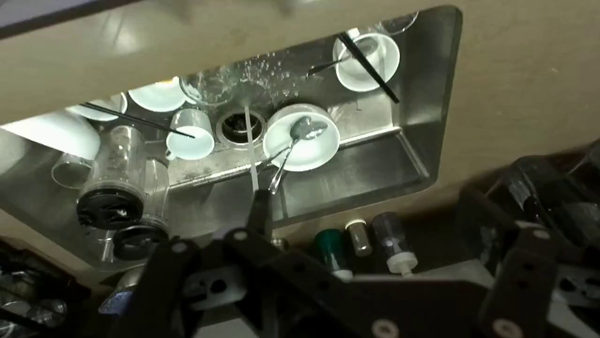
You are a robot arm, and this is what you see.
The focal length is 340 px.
Next, the distance between pixel column 548, row 264 and the white bowl @ column 304, row 144. Answer in inches. Format: JSON
Answer:
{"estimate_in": 27.2}
How far off is pixel column 541, row 315 from whoever took this picture, in inches? Format: JSON
Answer:
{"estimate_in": 2.9}
I want the one farther from the camera, the white bowl @ column 304, row 144 or pixel column 548, row 264. Format: JSON
Answer:
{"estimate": "white bowl @ column 304, row 144"}
Please tell me the depth of pixel column 158, row 184 as seen from the camera. Answer in inches. Format: JSON
Answer:
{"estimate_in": 28.6}
Give me the depth of pixel column 105, row 185. Answer in inches. Format: JSON
Answer:
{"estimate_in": 22.1}
What depth would a depth sensor at the camera report for pixel column 34, row 315, in inches? Format: JSON
Answer:
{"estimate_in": 25.4}
